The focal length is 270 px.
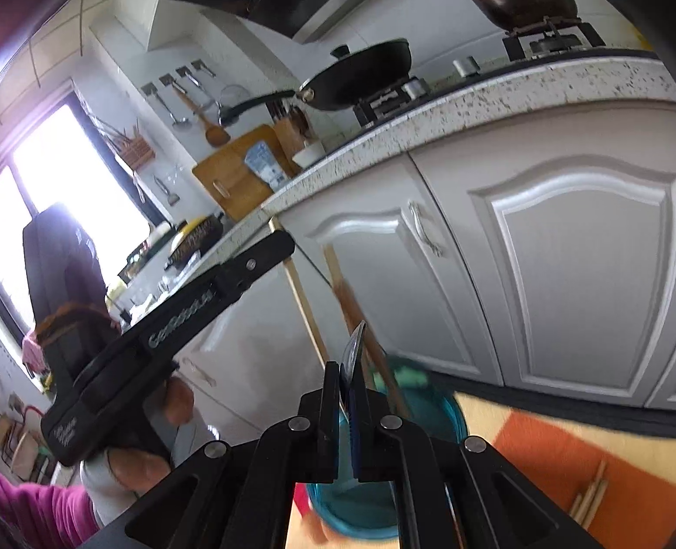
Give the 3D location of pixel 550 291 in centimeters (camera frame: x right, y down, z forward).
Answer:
(34.1, 1.7, 33.1)

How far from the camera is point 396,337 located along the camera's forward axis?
0.810 m

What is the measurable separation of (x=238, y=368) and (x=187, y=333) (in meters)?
0.630

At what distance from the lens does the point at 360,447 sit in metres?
0.068

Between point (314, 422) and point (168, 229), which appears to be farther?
point (168, 229)

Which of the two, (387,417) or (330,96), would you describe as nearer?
(387,417)

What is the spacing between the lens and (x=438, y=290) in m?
0.521

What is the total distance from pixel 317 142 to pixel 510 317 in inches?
29.05

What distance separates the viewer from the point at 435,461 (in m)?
0.057

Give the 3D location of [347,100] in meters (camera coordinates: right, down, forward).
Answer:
(0.023, -0.405, 0.531)

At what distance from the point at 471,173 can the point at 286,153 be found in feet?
2.667

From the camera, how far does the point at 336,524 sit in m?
0.113

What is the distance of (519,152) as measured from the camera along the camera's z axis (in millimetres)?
238

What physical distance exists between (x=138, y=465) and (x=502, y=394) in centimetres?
81.0

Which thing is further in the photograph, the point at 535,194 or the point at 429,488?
the point at 535,194

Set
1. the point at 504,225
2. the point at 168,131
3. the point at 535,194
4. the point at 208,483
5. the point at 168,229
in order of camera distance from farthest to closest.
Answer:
1. the point at 168,229
2. the point at 168,131
3. the point at 504,225
4. the point at 535,194
5. the point at 208,483

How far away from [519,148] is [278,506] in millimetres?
358

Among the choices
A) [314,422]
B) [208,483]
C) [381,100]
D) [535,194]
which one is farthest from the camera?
[381,100]

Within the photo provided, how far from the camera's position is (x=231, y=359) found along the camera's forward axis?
62.0cm

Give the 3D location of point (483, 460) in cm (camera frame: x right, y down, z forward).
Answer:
(4.0, 4.9, 5.2)

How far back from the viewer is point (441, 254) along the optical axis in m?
0.443

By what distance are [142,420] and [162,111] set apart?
1122 mm

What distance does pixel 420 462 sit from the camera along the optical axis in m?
0.057
